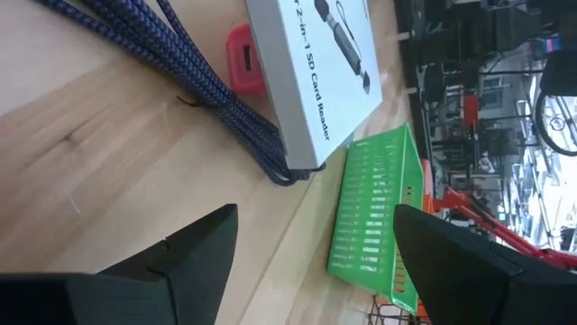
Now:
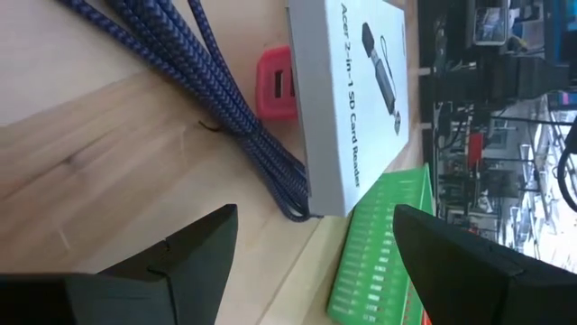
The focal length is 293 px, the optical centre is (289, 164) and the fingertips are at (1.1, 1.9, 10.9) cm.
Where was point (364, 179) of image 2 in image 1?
[334, 132]
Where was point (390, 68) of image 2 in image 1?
[351, 30]
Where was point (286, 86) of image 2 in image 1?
[254, 59]
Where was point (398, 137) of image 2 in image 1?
[368, 96]
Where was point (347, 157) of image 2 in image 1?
[313, 113]
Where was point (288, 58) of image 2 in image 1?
[250, 34]
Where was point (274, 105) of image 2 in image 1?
[246, 77]
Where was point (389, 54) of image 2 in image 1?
[348, 17]
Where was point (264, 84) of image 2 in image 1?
[235, 59]
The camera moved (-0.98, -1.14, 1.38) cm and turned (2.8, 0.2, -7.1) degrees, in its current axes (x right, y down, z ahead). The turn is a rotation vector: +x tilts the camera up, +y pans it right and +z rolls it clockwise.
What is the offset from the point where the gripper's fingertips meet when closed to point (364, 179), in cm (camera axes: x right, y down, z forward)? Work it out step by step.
Same point in image 1: (334, 132)
Lens distortion: small
Corrected for the turn = (334, 132) rotated by (-2.8, -0.2, 7.1) degrees = (336, 152)
Disparity in x = 336 − 364 = -28 px
Pixels from centre = 336 − 289 = 47 px
Depth = (focal length × move right − pixels from centre × move ahead) ÷ disparity = (293 × (-0.98) − 47 × 1.38) ÷ (-28) = (-287.14 − 64.86) ÷ (-28) = -352 ÷ (-28) = 12.6 cm
Right of the camera = (x − centre x) × depth ÷ focal length = (364 − 289) × 12.6 ÷ 293 = 3.2 cm
Down from the camera = (y − centre y) × depth ÷ focal length = (179 − 164) × 12.6 ÷ 293 = 0.6 cm
From the fingertips = (right, down, depth) − fingertips = (3.2, 0.6, 12.6) − (1.1, 1.9, 10.9) = (2.1, -1.3, 1.7) cm
Between the fingers? no
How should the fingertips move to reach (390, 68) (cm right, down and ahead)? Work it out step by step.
Same point in image 1: (351, 30)
Lens distortion: small
Corrected for the turn = (351, 30) rotated by (-2.8, -0.2, 7.1) degrees = (364, 55)
Disparity in x = 364 − 390 = -26 px
Pixels from centre = 364 − 289 = 75 px
Depth = (focal length × move right − pixels from centre × move ahead) ÷ disparity = (293 × (-0.98) − 75 × 1.38) ÷ (-26) = (-287.14 − 103.5) ÷ (-26) = -390.64 ÷ (-26) = 15.0 cm
Right of the camera = (x − centre x) × depth ÷ focal length = (390 − 289) × 15.0 ÷ 293 = 5.2 cm
Down from the camera = (y − centre y) × depth ÷ focal length = (68 − 164) × 15.0 ÷ 293 = -4.9 cm
From the fingertips = (right, down, depth) − fingertips = (5.2, -4.9, 15.0) − (1.1, 1.9, 10.9) = (4.1, -6.8, 4.1) cm
Between the fingers? no
